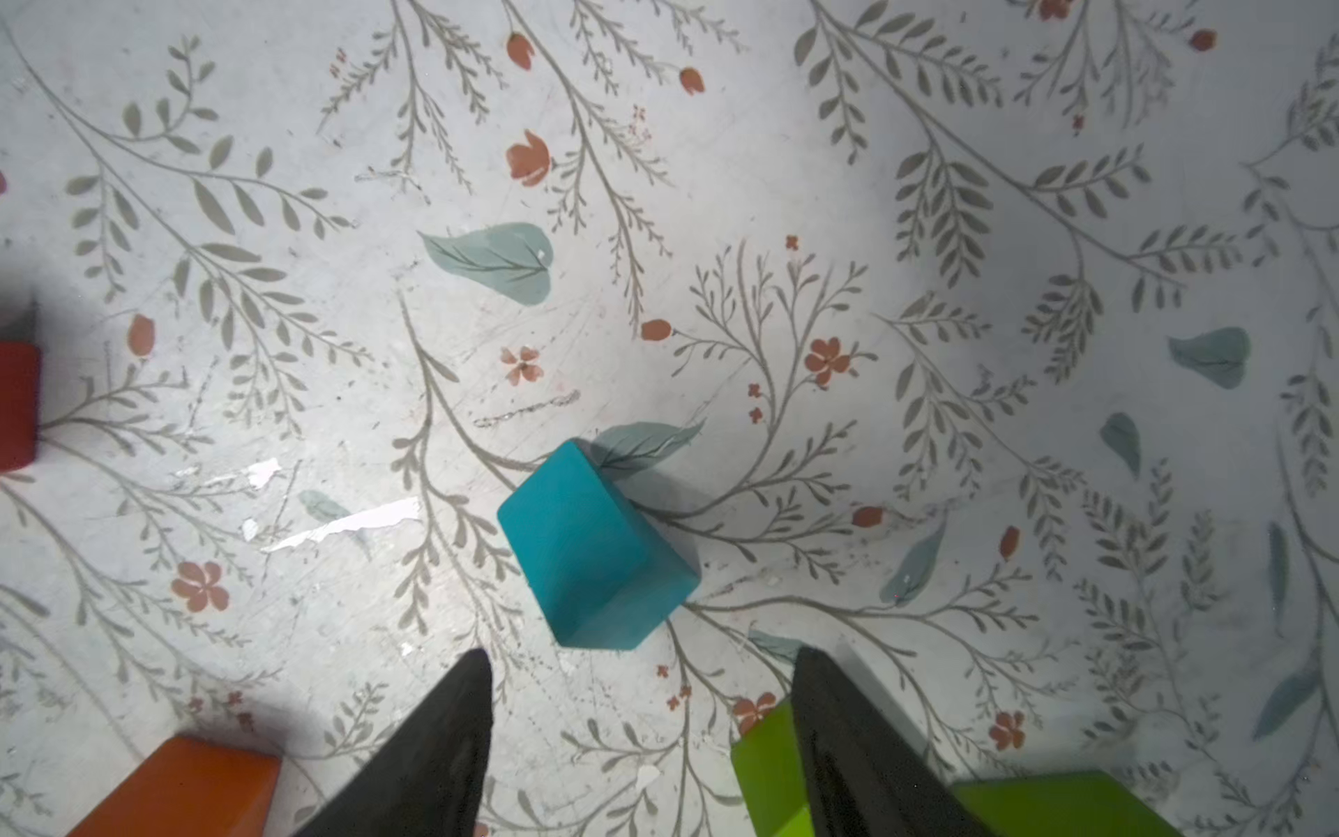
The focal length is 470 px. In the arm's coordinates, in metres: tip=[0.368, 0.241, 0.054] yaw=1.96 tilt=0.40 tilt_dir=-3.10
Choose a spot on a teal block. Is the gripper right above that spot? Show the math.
Teal block: at (607, 577)
Going straight down, the gripper lands at: (636, 607)
Offset right in the image ~ -0.009 m
Offset up in the image ~ 0.013 m
Image right, in the arm's axes = (cos(yaw), sin(yaw)) = (cos(1.96), sin(1.96)) = (-0.379, 0.925)
Image up, in the arm's axes = (-sin(yaw), cos(yaw)) = (-0.925, -0.379)
Move = offset right * image right + offset up * image up = -0.009 * (-0.379, 0.925) + 0.013 * (-0.925, -0.379) = (-0.009, -0.013) m
Target = tip + move = (0.368, 0.241) + (-0.009, -0.013) = (0.359, 0.228) m
Length of the move = sqrt((-0.009)**2 + (-0.013)**2) = 0.016 m
Lined up (within 0.02 m)? 0.016 < 0.02, so yes
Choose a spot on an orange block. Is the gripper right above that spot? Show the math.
Orange block: at (202, 789)
Going straight down, the gripper lands at: (636, 607)
Offset right in the image ~ -0.110 m
Offset up in the image ~ -0.042 m
Image right, in the arm's axes = (cos(yaw), sin(yaw)) = (cos(1.96), sin(1.96)) = (-0.379, 0.925)
Image up, in the arm's axes = (-sin(yaw), cos(yaw)) = (-0.925, -0.379)
Move = offset right * image right + offset up * image up = -0.110 * (-0.379, 0.925) + (-0.042) * (-0.925, -0.379) = (0.081, -0.086) m
Target = tip + move = (0.368, 0.241) + (0.081, -0.086) = (0.449, 0.155) m
Length of the move = sqrt(0.081**2 + (-0.086)**2) = 0.118 m
Lined up (within 0.02 m)? 0.118 >= 0.02, so no
